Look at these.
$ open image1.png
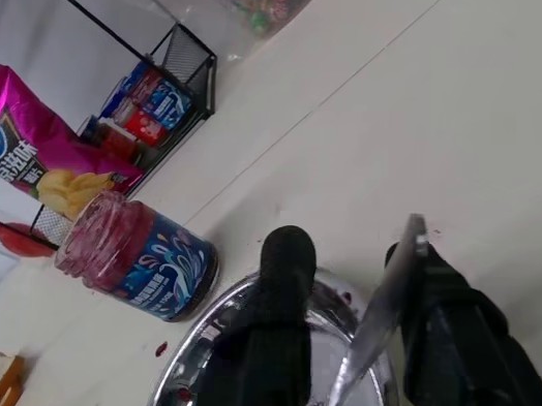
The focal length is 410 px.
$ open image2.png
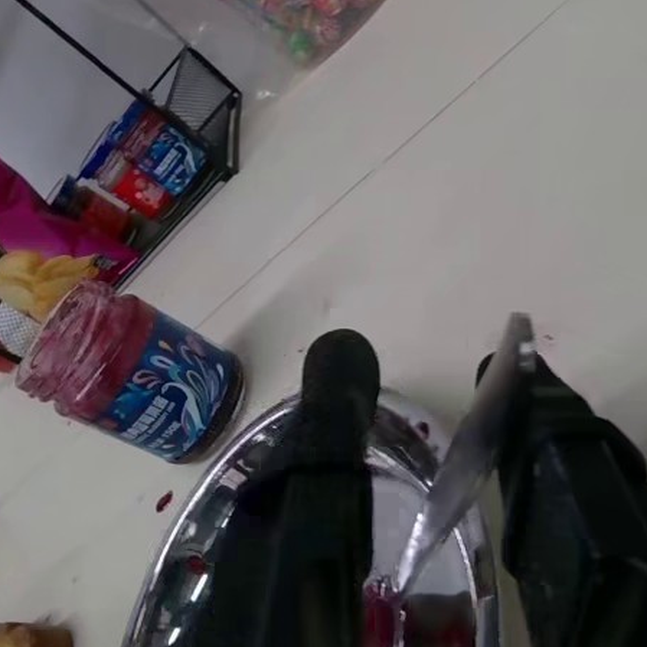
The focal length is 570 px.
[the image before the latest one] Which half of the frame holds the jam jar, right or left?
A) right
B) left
B)
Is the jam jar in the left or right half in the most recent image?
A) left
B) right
A)
